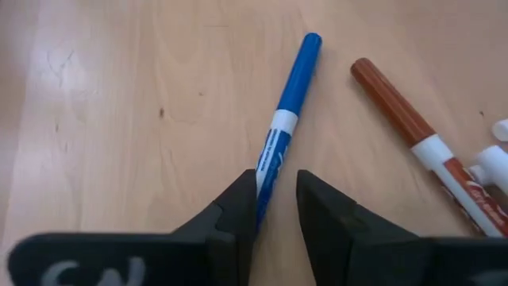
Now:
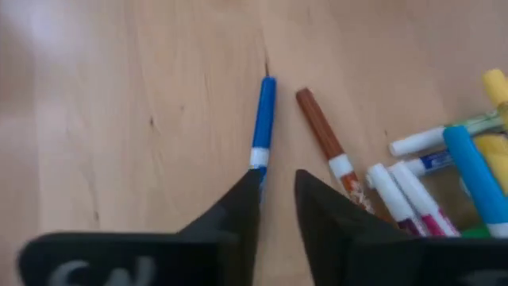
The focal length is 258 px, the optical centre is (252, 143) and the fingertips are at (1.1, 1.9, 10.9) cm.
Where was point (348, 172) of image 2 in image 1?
[448, 158]
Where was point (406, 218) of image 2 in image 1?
out of view
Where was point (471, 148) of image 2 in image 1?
out of view
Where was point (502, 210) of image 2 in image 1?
out of view
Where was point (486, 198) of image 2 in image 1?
out of view
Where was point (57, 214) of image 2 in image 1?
[29, 229]
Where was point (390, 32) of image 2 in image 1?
out of view
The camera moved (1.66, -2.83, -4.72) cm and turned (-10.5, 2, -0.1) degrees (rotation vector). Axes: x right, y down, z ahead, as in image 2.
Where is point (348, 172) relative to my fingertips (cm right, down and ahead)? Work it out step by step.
Same point in image 1: (448, 158)
Lens distortion: small
Without the rotation = (448, 158) rotated by (10.5, -2, 0.1) degrees = (435, 111)
Parallax in x = 435 - 348 = 87 px
Pixels from centre = 435 - 252 = 183 px
Depth = (focal length * move right - pixels from centre * move ahead) / parallax = (258 * 1.66 - 183 * (-4.72)) / 87 = (428.28 - (-863.76)) / 87 = 1292.04 / 87 = 14.9 cm
Right of the camera = (x - centre x) * depth / focal length = (348 - 252) * 14.9 / 258 = 5.5 cm
Down from the camera = (y - centre y) * depth / focal length = (172 - 143) * 14.9 / 258 = 1.7 cm
From the fingertips = (right, down, depth) - fingertips = (5.5, 1.7, 14.9) - (1.1, 1.9, 10.9) = (4.4, -0.2, 4.0) cm
Would closing now pinch that exact spot? no
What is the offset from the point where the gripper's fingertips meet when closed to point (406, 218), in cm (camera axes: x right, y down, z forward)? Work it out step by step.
Same point in image 1: out of view, so can't triangulate
Depth ~ 13.1 cm
Right of the camera = (x - centre x) * depth / focal length = (406 - 252) * 13.1 / 258 = 7.8 cm
Down from the camera = (y - centre y) * depth / focal length = (218 - 143) * 13.1 / 258 = 3.8 cm
From the fingertips = (right, down, depth) - fingertips = (7.8, 3.8, 13.1) - (1.1, 1.9, 10.9) = (6.7, 1.9, 2.2) cm
Would closing now pinch that exact spot? no
